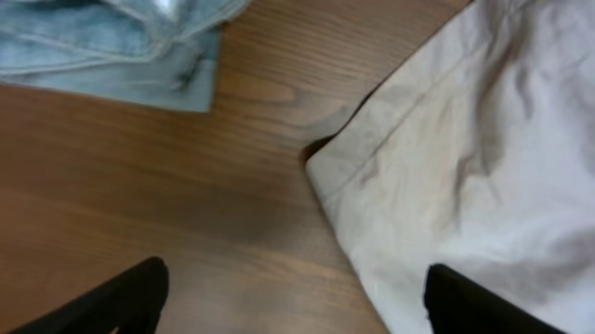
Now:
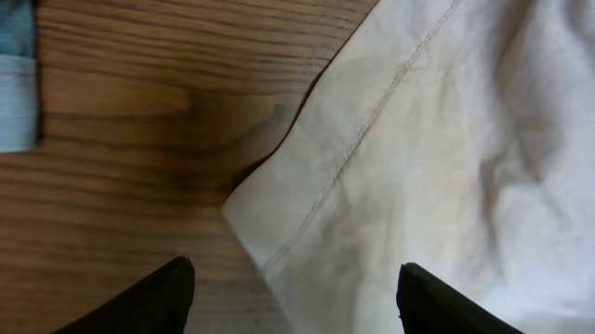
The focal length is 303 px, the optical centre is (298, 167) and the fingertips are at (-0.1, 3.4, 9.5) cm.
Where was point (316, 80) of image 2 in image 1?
[369, 95]
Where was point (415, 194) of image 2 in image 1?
[415, 172]
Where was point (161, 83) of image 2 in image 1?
[279, 84]
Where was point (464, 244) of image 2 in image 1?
[440, 208]
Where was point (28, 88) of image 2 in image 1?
[212, 77]
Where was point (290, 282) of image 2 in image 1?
[339, 206]
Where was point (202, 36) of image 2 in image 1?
[307, 60]
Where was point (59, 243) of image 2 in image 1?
[206, 167]
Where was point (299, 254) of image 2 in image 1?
[346, 192]
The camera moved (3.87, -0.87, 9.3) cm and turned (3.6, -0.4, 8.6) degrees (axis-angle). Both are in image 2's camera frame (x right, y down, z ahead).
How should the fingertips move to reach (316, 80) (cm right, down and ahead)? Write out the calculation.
Same point in image 1: (369, 95)
Lens distortion: small
Without the rotation = (369, 95) rotated by (-3.6, 0.4, -8.6) degrees = (360, 105)
Disparity in x = 360 - 316 = 44 px
Pixels from centre = 360 - 298 = 62 px
Depth = (focal length * move right - pixels from centre * move ahead) / disparity = (303 * 3.87 - 62 * 9.3) / 44 = (1172.61 - 576.6) / 44 = 596.01 / 44 = 13.5 cm
Right of the camera = (x - centre x) * depth / focal length = (316 - 298) * 13.5 / 303 = 0.8 cm
Down from the camera = (y - centre y) * depth / focal length = (80 - 167) * 13.5 / 303 = -3.9 cm
From the fingertips = (right, down, depth) - fingertips = (0.8, -3.9, 13.5) - (-0.1, 3.4, 9.5) = (0.9, -7.3, 4.0) cm
Between the fingers? no
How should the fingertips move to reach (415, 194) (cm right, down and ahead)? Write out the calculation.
Same point in image 1: (415, 172)
Lens distortion: small
Without the rotation = (415, 172) rotated by (-3.6, 0.4, -8.6) degrees = (418, 173)
Disparity in y = 173 - 194 = -21 px
Pixels from centre = 173 - 167 = 6 px
Depth = (focal length * move down - pixels from centre * move ahead) / disparity = (303 * (-0.87) - 6 * 9.3) / (-21) = (-263.61 - 55.8) / (-21) = -319.41 / (-21) = 15.2 cm
Right of the camera = (x - centre x) * depth / focal length = (415 - 298) * 15.2 / 303 = 5.9 cm
Down from the camera = (y - centre y) * depth / focal length = (194 - 167) * 15.2 / 303 = 1.4 cm
From the fingertips = (right, down, depth) - fingertips = (5.9, 1.4, 15.2) - (-0.1, 3.4, 9.5) = (6.0, -2.0, 5.7) cm
Between the fingers? no
